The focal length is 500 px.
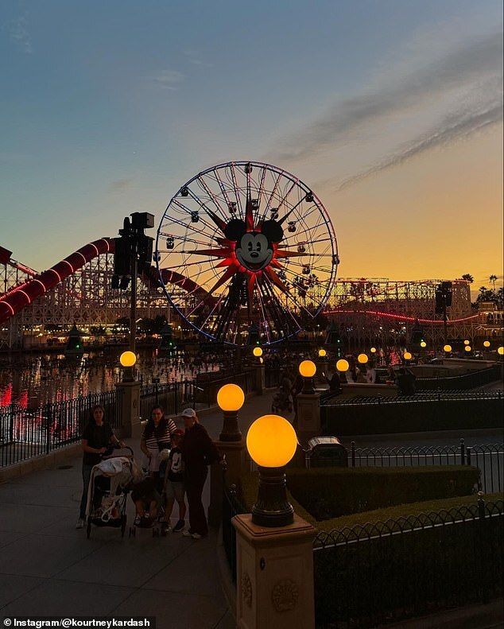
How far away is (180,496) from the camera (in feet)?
24.4

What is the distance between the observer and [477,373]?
24969 mm

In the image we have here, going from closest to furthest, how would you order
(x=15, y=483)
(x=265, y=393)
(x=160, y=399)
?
(x=15, y=483)
(x=160, y=399)
(x=265, y=393)

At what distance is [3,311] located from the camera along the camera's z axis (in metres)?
57.3

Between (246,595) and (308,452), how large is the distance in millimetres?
5381

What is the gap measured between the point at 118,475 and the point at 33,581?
1.76 metres

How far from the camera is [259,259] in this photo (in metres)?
29.2

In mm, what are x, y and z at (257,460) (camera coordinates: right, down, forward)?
(50, 1215, 4129)

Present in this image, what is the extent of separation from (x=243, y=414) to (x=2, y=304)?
160 ft

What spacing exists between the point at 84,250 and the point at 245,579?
7220 cm

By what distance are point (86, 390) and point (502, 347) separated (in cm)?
2749

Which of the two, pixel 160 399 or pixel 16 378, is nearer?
pixel 160 399

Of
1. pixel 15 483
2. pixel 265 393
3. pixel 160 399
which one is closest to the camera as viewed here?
pixel 15 483

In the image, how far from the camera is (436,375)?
28266 mm

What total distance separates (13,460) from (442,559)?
9.34 meters

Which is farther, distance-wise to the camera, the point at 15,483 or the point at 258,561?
the point at 15,483

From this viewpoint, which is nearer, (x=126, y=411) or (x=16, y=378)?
(x=126, y=411)

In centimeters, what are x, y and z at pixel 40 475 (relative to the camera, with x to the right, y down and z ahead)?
(-455, 345, 1069)

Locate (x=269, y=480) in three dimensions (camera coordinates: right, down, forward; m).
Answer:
(0.14, 1.38, 4.12)

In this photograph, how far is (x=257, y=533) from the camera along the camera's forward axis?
397 cm

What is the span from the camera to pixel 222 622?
4941 mm

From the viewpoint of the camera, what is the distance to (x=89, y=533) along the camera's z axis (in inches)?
282

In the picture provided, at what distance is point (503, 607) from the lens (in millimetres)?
5336
